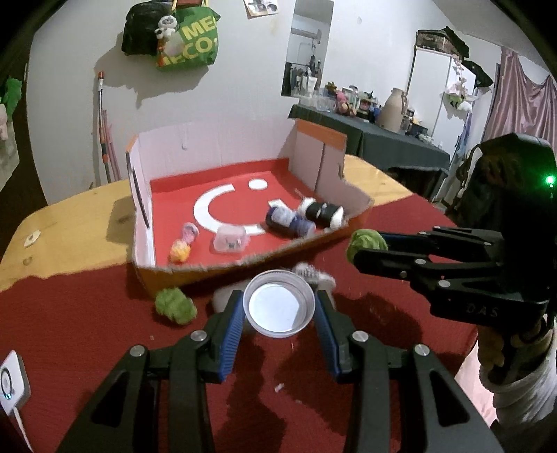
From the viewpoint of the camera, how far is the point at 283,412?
0.122 m

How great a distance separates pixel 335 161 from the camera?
0.299 meters

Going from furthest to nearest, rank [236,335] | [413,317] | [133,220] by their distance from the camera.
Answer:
[133,220] → [413,317] → [236,335]

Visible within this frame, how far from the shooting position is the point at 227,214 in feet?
0.941

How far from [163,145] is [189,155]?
4.8 centimetres

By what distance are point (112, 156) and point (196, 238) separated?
1208 millimetres

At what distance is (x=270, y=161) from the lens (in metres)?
0.377

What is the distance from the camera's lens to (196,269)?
16.0cm

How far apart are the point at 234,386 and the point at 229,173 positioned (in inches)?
12.67

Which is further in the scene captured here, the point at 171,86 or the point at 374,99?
the point at 374,99

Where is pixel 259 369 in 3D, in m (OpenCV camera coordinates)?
(-0.016, 0.100, 0.146)

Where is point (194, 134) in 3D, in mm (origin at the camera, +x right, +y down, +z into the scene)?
(-132, -168, 285)

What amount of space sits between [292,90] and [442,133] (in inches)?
53.68

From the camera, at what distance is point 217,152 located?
32.2cm

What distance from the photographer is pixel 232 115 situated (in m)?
1.151

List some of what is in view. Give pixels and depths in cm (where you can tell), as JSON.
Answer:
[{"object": "red cloth", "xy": [87, 331]}, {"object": "round white-lidded jar", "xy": [278, 308], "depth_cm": 12.2}, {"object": "counter", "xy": [65, 227]}]

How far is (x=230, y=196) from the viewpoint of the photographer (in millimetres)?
324

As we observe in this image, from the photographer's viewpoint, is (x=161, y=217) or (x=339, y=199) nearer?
(x=161, y=217)
